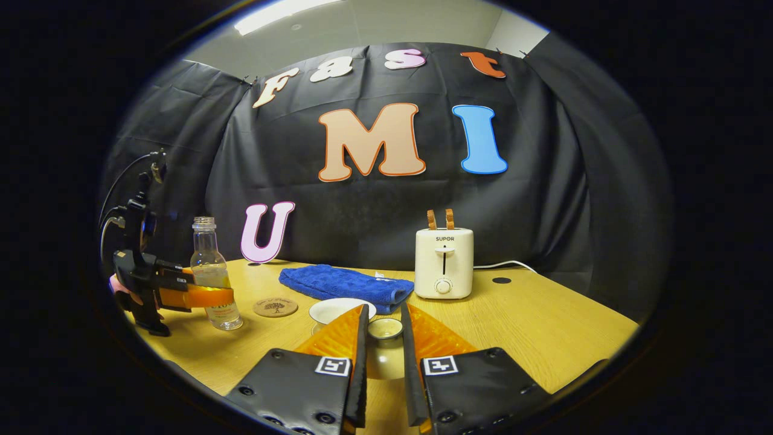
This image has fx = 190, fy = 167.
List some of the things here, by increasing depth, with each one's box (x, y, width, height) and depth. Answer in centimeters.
white bowl: [309, 298, 67, 27], 23.3 cm
round wooden coaster: [253, 298, 45, 19], 31.0 cm
white toaster: [414, 228, 59, 71], 38.4 cm
blue towel: [279, 265, 135, 50], 42.8 cm
blue letter I: [452, 105, 55, 69], 58.2 cm
beige letter M: [319, 103, 107, 79], 63.8 cm
pink letter U: [241, 201, 54, 62], 72.3 cm

